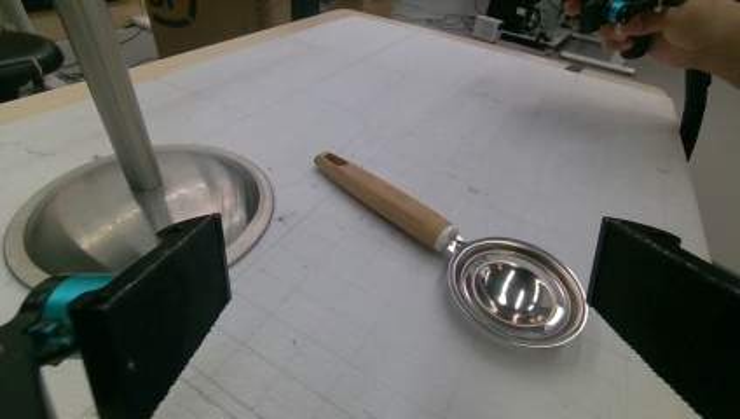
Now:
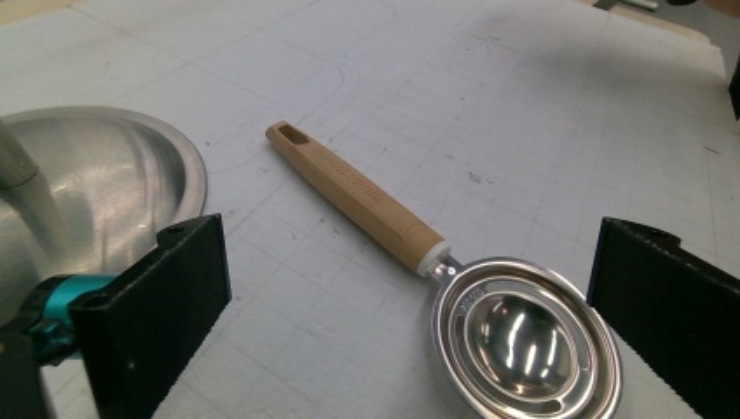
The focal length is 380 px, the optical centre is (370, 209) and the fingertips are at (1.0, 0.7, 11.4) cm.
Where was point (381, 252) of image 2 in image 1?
[407, 238]
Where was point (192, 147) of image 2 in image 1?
[260, 170]
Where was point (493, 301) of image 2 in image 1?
[492, 266]
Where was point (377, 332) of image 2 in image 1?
[408, 288]
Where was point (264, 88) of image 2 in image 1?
[307, 130]
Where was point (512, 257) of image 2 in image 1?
[505, 237]
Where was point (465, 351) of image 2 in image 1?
[473, 296]
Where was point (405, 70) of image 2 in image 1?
[415, 117]
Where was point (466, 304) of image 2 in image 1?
[473, 268]
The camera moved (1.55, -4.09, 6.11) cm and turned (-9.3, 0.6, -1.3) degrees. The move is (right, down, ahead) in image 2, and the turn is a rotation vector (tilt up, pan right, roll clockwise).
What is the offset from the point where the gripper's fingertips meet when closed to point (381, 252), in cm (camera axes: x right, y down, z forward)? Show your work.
Match in image 1: (407, 238)
Lens distortion: small
With the camera's turn undone = (407, 238) rotated by (9.3, -0.6, 1.3) degrees = (403, 177)
Parallax in y = 177 - 252 = -75 px
Pixels from centre = 177 - 209 = -32 px
Depth = (focal length * move down - pixels from centre * move ahead) / parallax = (380 * (-4.09) - (-32) * 6.11) / (-75) = (-1554.2 - (-195.52)) / (-75) = -1358.68 / (-75) = 18.1 cm
Right of the camera = (x - centre x) * depth / focal length = (381 - 370) * 18.1 / 380 = 0.5 cm
Down from the camera = (y - centre y) * depth / focal length = (252 - 209) * 18.1 / 380 = 2.0 cm
From the fingertips = (right, down, depth) - fingertips = (0.5, 2.0, 18.1) - (1.0, 0.7, 11.4) = (-0.5, 1.3, 6.7) cm
Would the fingertips close on that exact spot? no
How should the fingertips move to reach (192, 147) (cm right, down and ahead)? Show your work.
Match in image 1: (260, 170)
Lens distortion: small
With the camera's turn undone = (260, 170) rotated by (9.3, -0.6, 1.3) degrees = (254, 103)
Parallax in x = 254 - 192 = 62 px
Pixels from centre = 254 - 370 = -116 px
Depth = (focal length * move right - pixels from centre * move ahead) / parallax = (380 * 1.55 - (-116) * 6.11) / 62 = (589 - (-708.76)) / 62 = 1297.76 / 62 = 20.9 cm
Right of the camera = (x - centre x) * depth / focal length = (192 - 370) * 20.9 / 380 = -9.8 cm
Down from the camera = (y - centre y) * depth / focal length = (147 - 209) * 20.9 / 380 = -3.4 cm
From the fingertips = (right, down, depth) - fingertips = (-9.8, -3.4, 20.9) - (1.0, 0.7, 11.4) = (-10.8, -4.1, 9.5) cm
Would the fingertips close on that exact spot? no
